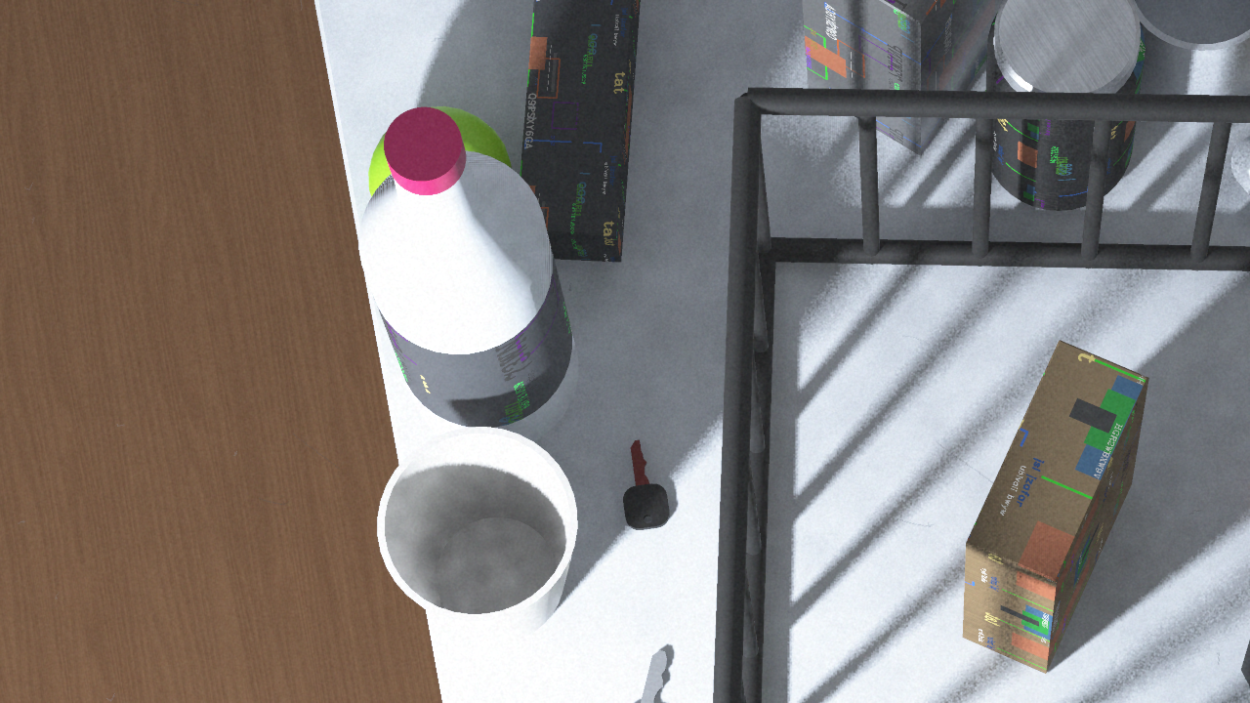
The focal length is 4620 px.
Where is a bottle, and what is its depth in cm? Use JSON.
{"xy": [467, 284], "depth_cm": 183.7}
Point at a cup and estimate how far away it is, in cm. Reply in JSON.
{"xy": [479, 531], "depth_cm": 202.0}
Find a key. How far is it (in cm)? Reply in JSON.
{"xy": [645, 497], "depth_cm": 202.0}
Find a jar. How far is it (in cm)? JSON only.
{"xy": [1062, 64], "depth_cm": 191.9}
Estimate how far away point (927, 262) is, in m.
2.037
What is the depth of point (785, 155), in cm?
206.6
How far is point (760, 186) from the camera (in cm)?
195.4
